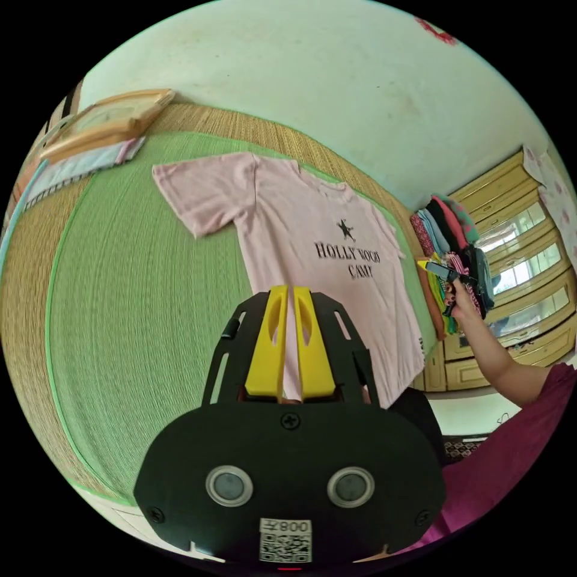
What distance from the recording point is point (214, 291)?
269mm

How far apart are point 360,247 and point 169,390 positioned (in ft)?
2.034

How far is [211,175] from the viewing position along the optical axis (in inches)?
12.46

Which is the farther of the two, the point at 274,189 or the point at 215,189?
the point at 274,189

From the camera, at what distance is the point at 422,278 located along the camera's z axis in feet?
2.778

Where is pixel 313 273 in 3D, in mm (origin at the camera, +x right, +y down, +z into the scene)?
(53, -47, 386)

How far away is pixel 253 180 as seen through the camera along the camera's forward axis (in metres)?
0.372

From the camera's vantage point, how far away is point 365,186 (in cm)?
83.6

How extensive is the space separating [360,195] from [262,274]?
0.748 meters

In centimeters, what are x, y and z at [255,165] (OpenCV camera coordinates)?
(-9.8, -36.4, 39.5)

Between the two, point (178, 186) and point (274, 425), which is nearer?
point (274, 425)

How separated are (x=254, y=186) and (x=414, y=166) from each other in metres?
1.435

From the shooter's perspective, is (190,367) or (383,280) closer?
(190,367)

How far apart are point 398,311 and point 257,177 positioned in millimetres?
624

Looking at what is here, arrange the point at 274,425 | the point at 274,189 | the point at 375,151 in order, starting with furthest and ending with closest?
the point at 375,151, the point at 274,189, the point at 274,425

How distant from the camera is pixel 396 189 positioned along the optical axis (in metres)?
1.159

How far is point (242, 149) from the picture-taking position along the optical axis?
404mm

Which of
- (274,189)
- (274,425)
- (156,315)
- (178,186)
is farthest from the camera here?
(274,189)

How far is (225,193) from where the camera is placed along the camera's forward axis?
0.321 meters

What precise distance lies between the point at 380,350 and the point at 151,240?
0.587 metres

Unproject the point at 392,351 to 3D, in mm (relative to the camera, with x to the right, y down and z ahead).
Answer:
(312, 176, 449)

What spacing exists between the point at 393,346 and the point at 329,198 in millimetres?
540

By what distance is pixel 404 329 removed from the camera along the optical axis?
1.754 feet
